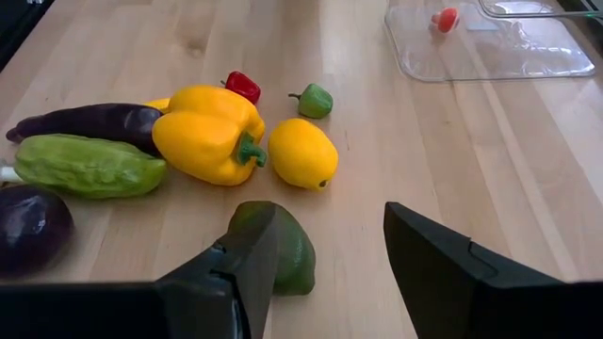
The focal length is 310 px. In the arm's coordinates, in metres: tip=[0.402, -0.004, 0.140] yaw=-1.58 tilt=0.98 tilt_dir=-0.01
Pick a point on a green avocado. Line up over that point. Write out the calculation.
Green avocado: at (294, 282)
Where the gripper would land: (315, 306)
Offset right in the picture ≈ -0.015 m
Offset up in the picture ≈ 0.008 m
Picture right, in the arm's axes = (cos(yaw), sin(yaw)) = (cos(-1.58), sin(-1.58)) = (-0.009, -1.000)
Picture up, in the arm's axes = (-sin(yaw), cos(yaw)) = (1.000, -0.009)
Move = offset right × picture right + offset up × picture up = -0.015 × (-0.009, -1.000) + 0.008 × (1.000, -0.009) = (0.008, 0.015) m
Target = tip + move = (0.402, -0.004) + (0.008, 0.015) = (0.410, 0.011) m
Length of the move = √(0.008² + 0.015²) = 0.017 m
Lined up before the move (within 0.02 m)? 0.017 < 0.02, so yes
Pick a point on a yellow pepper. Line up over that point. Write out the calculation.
Yellow pepper: at (208, 131)
Where the gripper would land: (315, 306)
Offset right in the picture ≈ -0.078 m
Offset up in the picture ≈ 0.105 m
Picture right, in the arm's axes = (cos(yaw), sin(yaw)) = (cos(-1.58), sin(-1.58)) = (-0.009, -1.000)
Picture up, in the arm's axes = (-sin(yaw), cos(yaw)) = (1.000, -0.009)
Move = offset right × picture right + offset up × picture up = -0.078 × (-0.009, -1.000) + 0.105 × (1.000, -0.009) = (0.106, 0.077) m
Target = tip + move = (0.402, -0.004) + (0.106, 0.077) = (0.508, 0.073) m
Length of the move = √(0.106² + 0.077²) = 0.131 m
Lined up before the move (within 0.02 m)? 0.131 ≥ 0.02, so no
